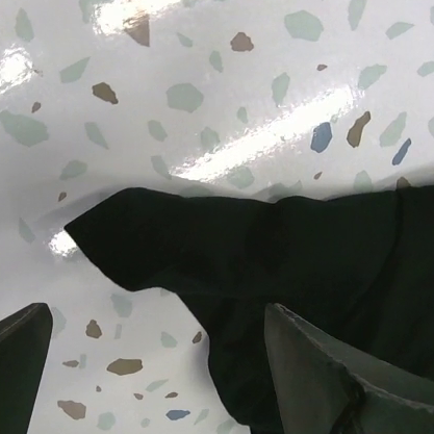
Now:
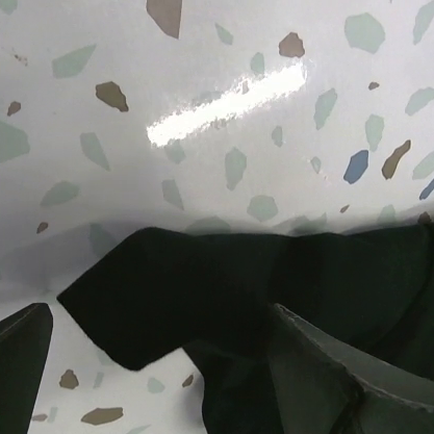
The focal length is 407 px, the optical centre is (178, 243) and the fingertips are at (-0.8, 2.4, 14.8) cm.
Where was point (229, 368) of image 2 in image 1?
[227, 322]
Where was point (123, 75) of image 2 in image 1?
[111, 77]
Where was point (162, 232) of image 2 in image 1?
[147, 191]
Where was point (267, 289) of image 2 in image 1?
[245, 246]
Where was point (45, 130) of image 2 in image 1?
[58, 122]
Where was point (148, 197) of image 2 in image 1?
[141, 170]
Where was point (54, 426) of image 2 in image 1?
[85, 372]
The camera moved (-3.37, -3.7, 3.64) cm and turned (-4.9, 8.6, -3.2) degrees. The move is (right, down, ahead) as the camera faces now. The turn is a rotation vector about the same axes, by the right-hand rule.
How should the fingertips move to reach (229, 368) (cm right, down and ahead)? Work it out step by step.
Match in image 1: (227, 322)
Lens distortion: small
Without the rotation = (227, 322) rotated by (4.9, -8.6, 3.2) degrees = (162, 287)
Disparity in y = 287 - 368 = -81 px
Pixels from centre = 287 - 243 = 44 px
Depth = (focal length * move down - pixels from centre * move ahead) / disparity = (407 * (-3.7) - 44 * 3.64) / (-81) = (-1505.9 - 160.16) / (-81) = -1666.06 / (-81) = 20.6 cm
Right of the camera = (x - centre x) * depth / focal length = (229 - 178) * 20.6 / 407 = 2.6 cm
Down from the camera = (y - centre y) * depth / focal length = (368 - 243) * 20.6 / 407 = 6.3 cm
Offset = (right, down, depth) - fingertips = (2.6, 6.3, 20.6) - (-0.8, 2.4, 14.8) = (3.4, 3.9, 5.8) cm
Would the fingertips close on that exact spot? no
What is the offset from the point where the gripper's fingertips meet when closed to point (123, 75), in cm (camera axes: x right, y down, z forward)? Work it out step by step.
Match in image 1: (111, 77)
Lens distortion: small
Without the rotation = (111, 77) rotated by (4.9, -8.6, 3.2) degrees = (53, 22)
Disparity in x = 53 - 123 = -70 px
Pixels from centre = 53 - 178 = -125 px
Depth = (focal length * move right - pixels from centre * move ahead) / disparity = (407 * (-3.37) - (-125) * 3.64) / (-70) = (-1371.59 - (-455)) / (-70) = -916.59 / (-70) = 13.1 cm
Right of the camera = (x - centre x) * depth / focal length = (123 - 178) * 13.1 / 407 = -1.8 cm
Down from the camera = (y - centre y) * depth / focal length = (75 - 243) * 13.1 / 407 = -5.4 cm
Offset = (right, down, depth) - fingertips = (-1.8, -5.4, 13.1) - (-0.8, 2.4, 14.8) = (-1.0, -7.8, -1.7) cm
Would the fingertips close on that exact spot? no
